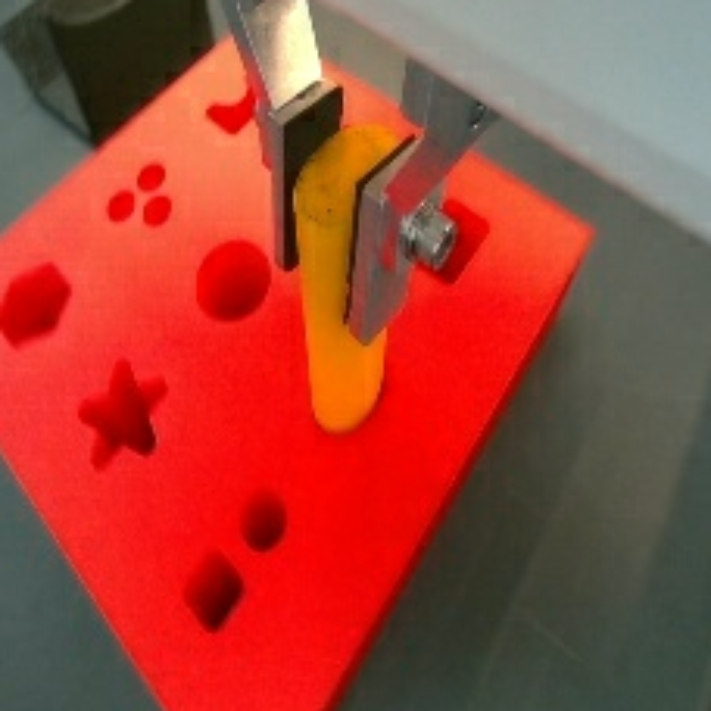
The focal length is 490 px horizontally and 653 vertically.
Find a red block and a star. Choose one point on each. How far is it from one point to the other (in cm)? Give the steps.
Red block: pixel (104, 550), depth ≈ 17.5 cm
Star: pixel (123, 410), depth ≈ 21.0 cm
Difference across the image ≈ 3.7 cm
Depth difference = 21.0 − 17.5 = 3.5 cm
Straight-line distance = √(difference across the image² + depth difference²) = √(3.7² + 3.5²) = 5.1 cm
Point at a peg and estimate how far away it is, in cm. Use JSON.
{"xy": [341, 310], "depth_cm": 14.5}
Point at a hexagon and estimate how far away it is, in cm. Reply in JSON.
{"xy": [35, 300], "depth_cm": 23.8}
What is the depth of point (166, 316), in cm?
21.6
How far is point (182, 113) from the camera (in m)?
0.274
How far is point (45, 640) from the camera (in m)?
0.212
